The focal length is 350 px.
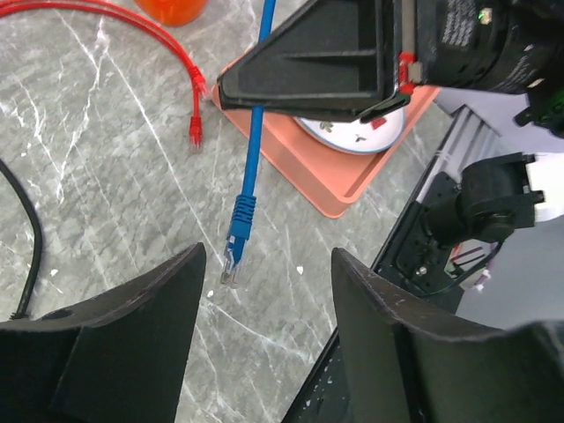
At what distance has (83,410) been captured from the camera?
0.066 meters

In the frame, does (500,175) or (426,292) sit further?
(426,292)

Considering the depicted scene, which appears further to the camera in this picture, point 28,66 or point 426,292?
point 426,292

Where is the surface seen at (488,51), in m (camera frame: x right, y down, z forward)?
(0.117, -0.091, 0.192)

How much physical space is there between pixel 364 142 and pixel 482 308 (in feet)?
0.944

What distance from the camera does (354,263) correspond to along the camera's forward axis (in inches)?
4.77

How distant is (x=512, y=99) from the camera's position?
59.1 centimetres

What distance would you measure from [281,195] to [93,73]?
0.841 feet

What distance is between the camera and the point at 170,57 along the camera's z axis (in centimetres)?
43.5

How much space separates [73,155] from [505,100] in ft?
2.202

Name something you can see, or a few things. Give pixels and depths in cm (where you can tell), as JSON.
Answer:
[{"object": "salmon tray", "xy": [326, 181], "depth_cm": 41.0}, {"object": "red cable", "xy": [196, 132]}]

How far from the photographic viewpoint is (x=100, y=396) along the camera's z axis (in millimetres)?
69

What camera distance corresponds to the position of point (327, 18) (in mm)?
177

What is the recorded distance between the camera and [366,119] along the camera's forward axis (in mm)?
211

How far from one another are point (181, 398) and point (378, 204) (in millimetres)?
335

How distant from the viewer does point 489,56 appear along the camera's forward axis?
194mm

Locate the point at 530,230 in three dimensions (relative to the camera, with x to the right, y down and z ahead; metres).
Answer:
(0.428, 0.029, 0.586)

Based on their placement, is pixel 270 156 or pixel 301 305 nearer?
pixel 301 305
